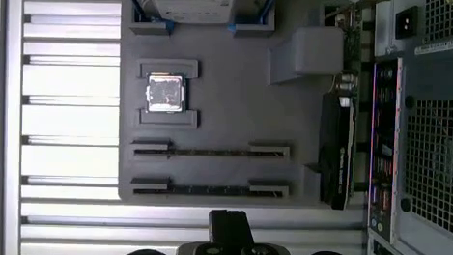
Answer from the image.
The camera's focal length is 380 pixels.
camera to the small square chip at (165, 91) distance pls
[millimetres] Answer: approximately 351 millimetres
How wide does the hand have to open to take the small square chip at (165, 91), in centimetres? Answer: approximately 3.5 centimetres
